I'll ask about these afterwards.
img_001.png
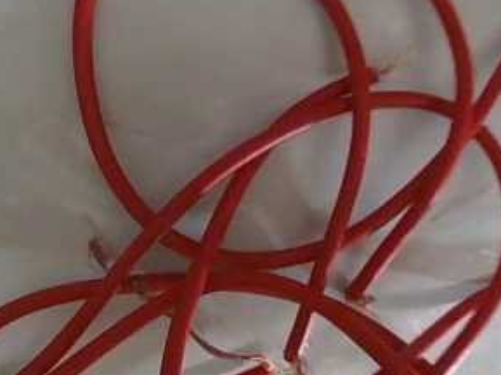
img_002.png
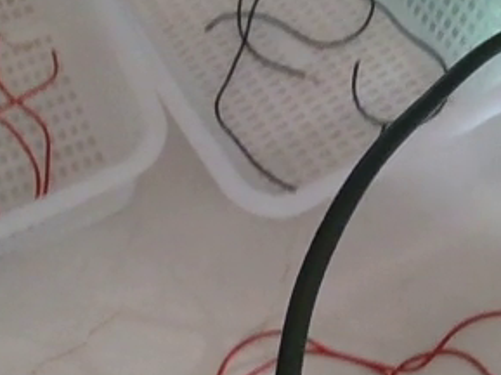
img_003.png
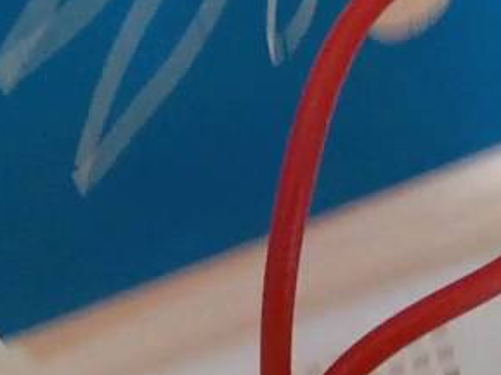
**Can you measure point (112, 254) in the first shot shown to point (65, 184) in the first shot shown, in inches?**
0.6 in

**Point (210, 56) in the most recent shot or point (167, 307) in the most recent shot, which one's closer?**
point (210, 56) in the most recent shot

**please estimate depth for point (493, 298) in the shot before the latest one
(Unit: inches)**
18.5 in

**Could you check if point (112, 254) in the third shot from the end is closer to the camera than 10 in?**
yes

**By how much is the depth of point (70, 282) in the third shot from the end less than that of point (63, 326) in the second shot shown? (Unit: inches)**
13.8 in

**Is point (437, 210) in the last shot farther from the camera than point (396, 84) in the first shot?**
yes

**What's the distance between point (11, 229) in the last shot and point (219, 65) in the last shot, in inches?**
3.8 in

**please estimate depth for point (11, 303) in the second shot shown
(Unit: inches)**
18.9 in

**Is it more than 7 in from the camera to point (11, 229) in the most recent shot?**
yes

